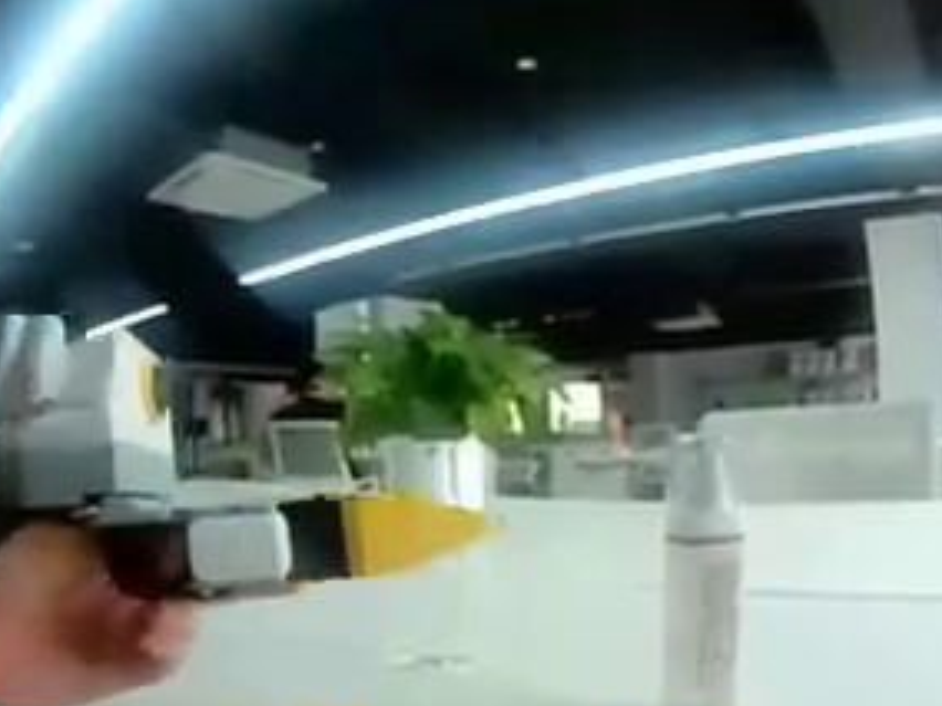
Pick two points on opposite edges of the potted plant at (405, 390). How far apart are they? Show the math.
Physical size ≈ 28.5 cm
Edges: (328, 352), (497, 436)
Size in the image = √((497 − 328)² + (436 − 352)²) = 189 px
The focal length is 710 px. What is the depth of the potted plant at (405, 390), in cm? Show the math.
Depth = focal length × physical size / size in the image = 710 × 28.5 / 189 = 107.1 cm
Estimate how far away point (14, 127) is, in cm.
292.7
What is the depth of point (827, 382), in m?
5.34
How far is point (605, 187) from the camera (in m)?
4.26
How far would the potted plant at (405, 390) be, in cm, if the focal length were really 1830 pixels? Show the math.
Depth = focal length × physical size / size in the image = 1830 × 28.5 / 189 = 276.0 cm
